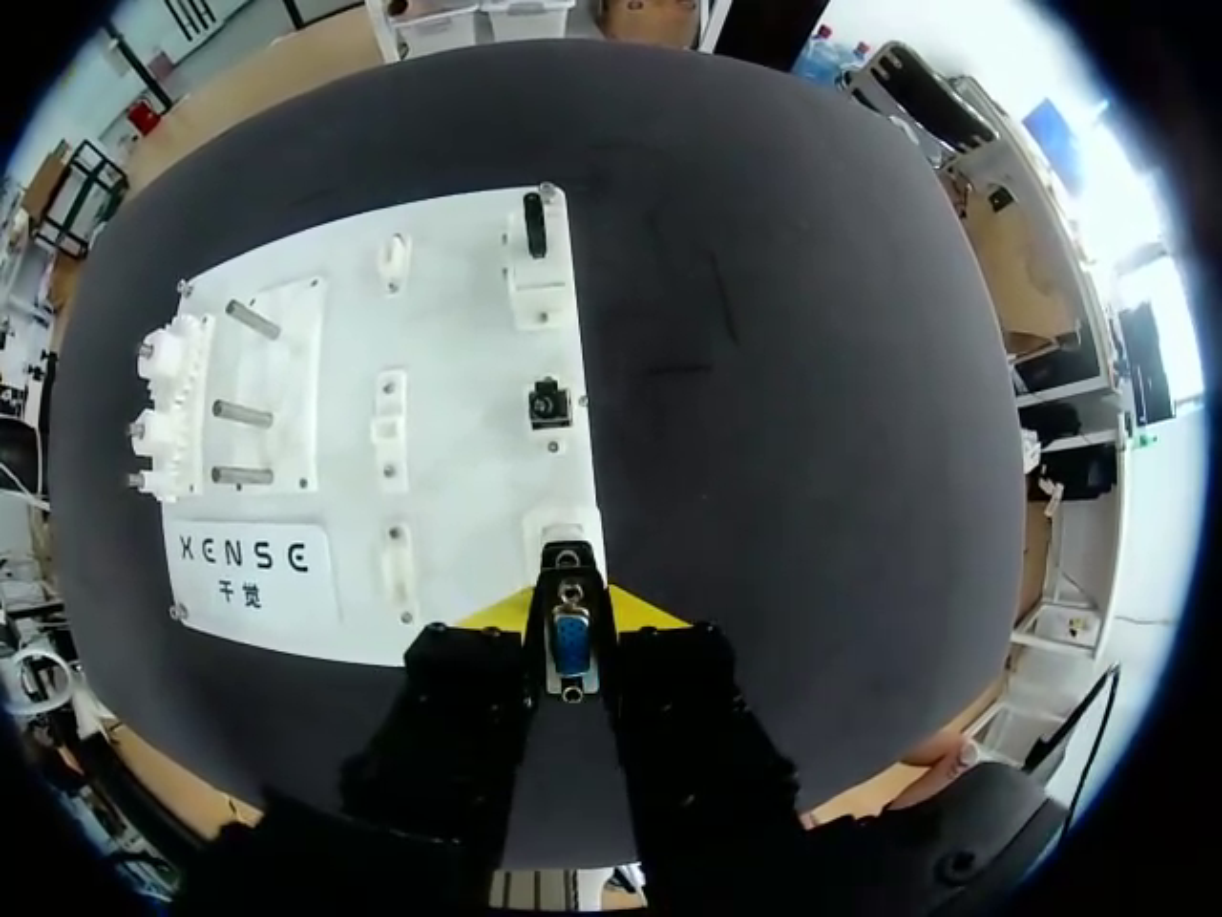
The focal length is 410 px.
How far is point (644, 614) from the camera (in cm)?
8.8
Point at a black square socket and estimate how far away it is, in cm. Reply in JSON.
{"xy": [548, 404], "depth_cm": 16.4}
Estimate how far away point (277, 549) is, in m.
0.163
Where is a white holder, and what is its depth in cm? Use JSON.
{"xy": [543, 300], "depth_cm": 17.7}
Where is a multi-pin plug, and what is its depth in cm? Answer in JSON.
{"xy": [568, 650], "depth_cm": 9.2}
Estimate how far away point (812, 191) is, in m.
0.226
